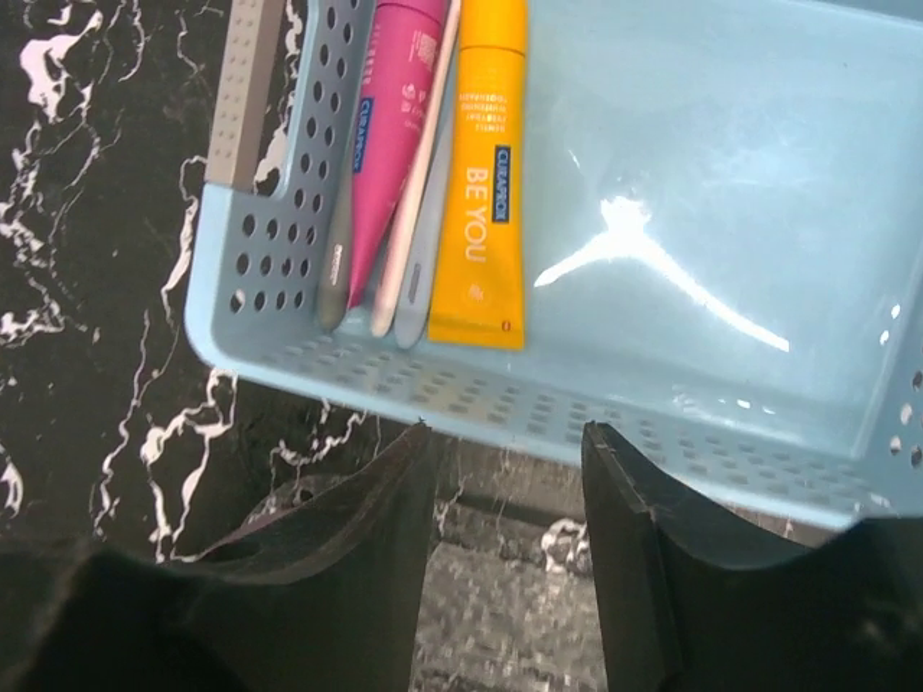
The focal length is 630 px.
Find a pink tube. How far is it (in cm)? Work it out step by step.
Location: (382, 90)
Edge pixels: (354, 144), (413, 156)
Size in the image = √((413 − 354)² + (156 − 144)²) = 60 px
Actual size ≈ 2.5 cm
Depth = focal length × actual size ÷ size in the image = 630 × 2.5 ÷ 60 = 26.2 cm
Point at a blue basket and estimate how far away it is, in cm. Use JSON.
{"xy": [824, 137], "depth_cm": 27.1}
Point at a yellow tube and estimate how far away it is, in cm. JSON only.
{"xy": [479, 273], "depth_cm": 28.1}
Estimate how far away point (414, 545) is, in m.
0.108
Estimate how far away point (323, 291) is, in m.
0.293
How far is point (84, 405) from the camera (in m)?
0.327
